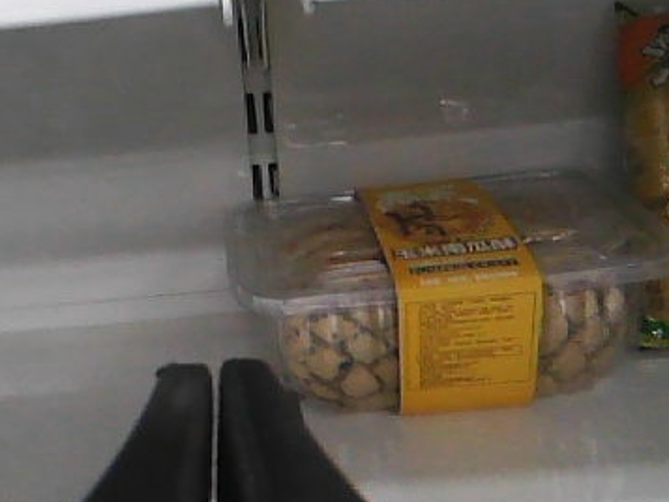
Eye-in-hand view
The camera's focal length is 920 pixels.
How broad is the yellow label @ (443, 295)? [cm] Close to 7.3 cm.
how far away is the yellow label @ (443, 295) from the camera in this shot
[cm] The depth is 47.1 cm.
